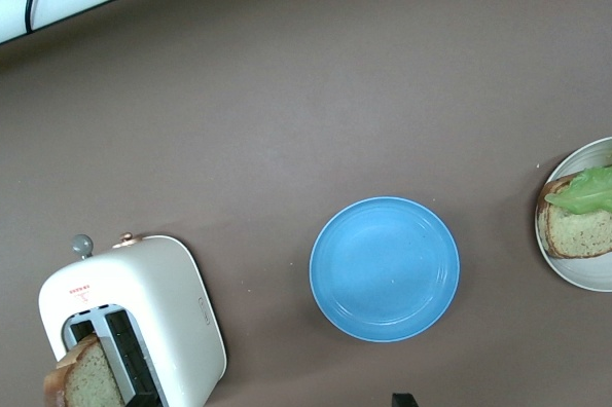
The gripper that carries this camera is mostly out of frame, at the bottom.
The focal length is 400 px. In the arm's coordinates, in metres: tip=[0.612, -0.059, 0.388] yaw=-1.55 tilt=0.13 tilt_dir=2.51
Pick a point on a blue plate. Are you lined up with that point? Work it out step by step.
Blue plate: at (385, 259)
Where the gripper would land: (314, 243)
Offset right in the image ≈ 0.094 m
Offset up in the image ≈ -0.026 m
Image right, in the arm's axes = (cos(yaw), sin(yaw)) = (cos(-1.55), sin(-1.55)) = (0.021, -1.000)
Image up, in the arm's axes = (-sin(yaw), cos(yaw)) = (1.000, 0.021)
Move = offset right × image right + offset up × image up = 0.094 × (0.021, -1.000) + (-0.026) × (1.000, 0.021) = (-0.024, -0.095) m
New position = tip + move = (0.612, -0.059) + (-0.024, -0.095) = (0.588, -0.154) m
Length of the move = √((-0.024)² + (-0.095)²) = 0.098 m
Lined up (within 0.02 m)? 0.098 ≥ 0.02, so no
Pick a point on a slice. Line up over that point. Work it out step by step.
Slice: at (81, 390)
Where the gripper would land: (314, 243)
Offset right in the image ≈ -0.222 m
Offset up in the image ≈ -0.110 m
Image right, in the arm's axes = (cos(yaw), sin(yaw)) = (cos(-1.55), sin(-1.55)) = (0.021, -1.000)
Image up, in the arm's axes = (-sin(yaw), cos(yaw)) = (1.000, 0.021)
Move = offset right × image right + offset up × image up = -0.222 × (0.021, -1.000) + (-0.110) × (1.000, 0.021) = (-0.115, 0.220) m
New position = tip + move = (0.612, -0.059) + (-0.115, 0.220) = (0.497, 0.161) m
Length of the move = √((-0.115)² + 0.220²) = 0.248 m
Lined up to begin with (within 0.02 m)? 0.248 ≥ 0.02, so no
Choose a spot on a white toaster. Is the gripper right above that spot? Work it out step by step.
White toaster: at (136, 293)
Where the gripper would land: (314, 243)
Offset right in the image ≈ -0.182 m
Offset up in the image ≈ -0.027 m
Image right, in the arm's axes = (cos(yaw), sin(yaw)) = (cos(-1.55), sin(-1.55)) = (0.021, -1.000)
Image up, in the arm's axes = (-sin(yaw), cos(yaw)) = (1.000, 0.021)
Move = offset right × image right + offset up × image up = -0.182 × (0.021, -1.000) + (-0.027) × (1.000, 0.021) = (-0.031, 0.181) m
New position = tip + move = (0.612, -0.059) + (-0.031, 0.181) = (0.581, 0.122) m
Length of the move = √((-0.031)² + 0.181²) = 0.184 m
Lined up (within 0.02 m)? 0.184 ≥ 0.02, so no
